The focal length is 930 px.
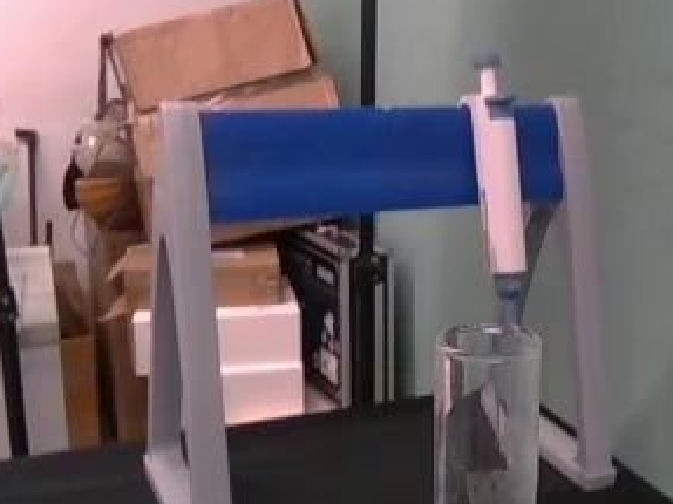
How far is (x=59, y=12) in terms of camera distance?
2504 mm

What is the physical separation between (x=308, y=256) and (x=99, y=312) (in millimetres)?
519

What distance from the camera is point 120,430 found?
2.038 m

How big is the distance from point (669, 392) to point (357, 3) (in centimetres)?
112.8

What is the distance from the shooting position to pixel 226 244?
1.887 metres

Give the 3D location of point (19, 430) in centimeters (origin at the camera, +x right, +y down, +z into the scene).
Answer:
(-37.9, 21.4, 115.9)

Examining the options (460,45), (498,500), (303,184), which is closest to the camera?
(498,500)

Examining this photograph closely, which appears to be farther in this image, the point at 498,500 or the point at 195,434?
the point at 195,434

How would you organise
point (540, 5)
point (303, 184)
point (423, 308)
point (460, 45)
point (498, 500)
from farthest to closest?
1. point (423, 308)
2. point (460, 45)
3. point (540, 5)
4. point (303, 184)
5. point (498, 500)

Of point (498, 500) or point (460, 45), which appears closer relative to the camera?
point (498, 500)

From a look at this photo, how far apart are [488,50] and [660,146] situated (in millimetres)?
420

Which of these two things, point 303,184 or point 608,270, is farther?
point 608,270

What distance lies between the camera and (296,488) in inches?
26.66

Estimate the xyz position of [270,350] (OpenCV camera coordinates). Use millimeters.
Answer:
(-119, 183, 1751)

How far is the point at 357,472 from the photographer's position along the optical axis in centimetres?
69.7

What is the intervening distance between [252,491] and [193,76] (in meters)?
1.201

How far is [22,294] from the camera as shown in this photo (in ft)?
4.304

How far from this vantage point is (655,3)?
101.2 centimetres

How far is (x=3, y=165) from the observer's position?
1451 mm

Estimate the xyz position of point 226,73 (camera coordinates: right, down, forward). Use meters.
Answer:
(-0.204, -0.337, 1.759)

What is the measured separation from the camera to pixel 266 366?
1755 mm

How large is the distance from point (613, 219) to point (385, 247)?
2.467 feet

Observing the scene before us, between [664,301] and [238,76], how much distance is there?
99.2cm
